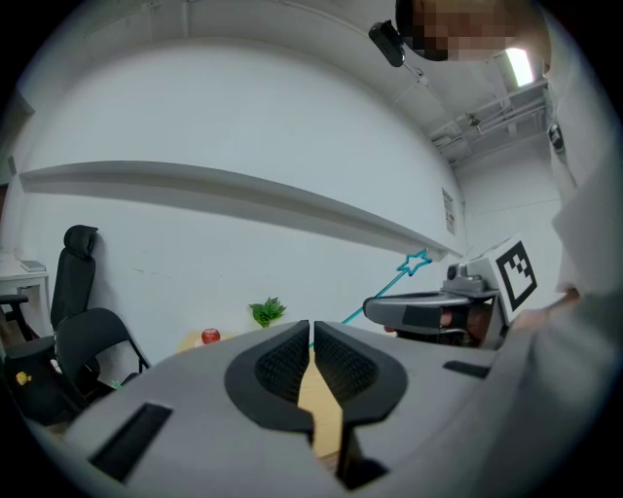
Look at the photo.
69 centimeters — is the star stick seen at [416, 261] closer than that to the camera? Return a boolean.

False

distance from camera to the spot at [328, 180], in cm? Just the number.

73.8

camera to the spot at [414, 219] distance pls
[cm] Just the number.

105.1

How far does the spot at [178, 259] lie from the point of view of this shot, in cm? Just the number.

57.4

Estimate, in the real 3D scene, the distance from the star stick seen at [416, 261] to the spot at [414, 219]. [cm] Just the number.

49.0

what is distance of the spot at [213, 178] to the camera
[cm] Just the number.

59.9

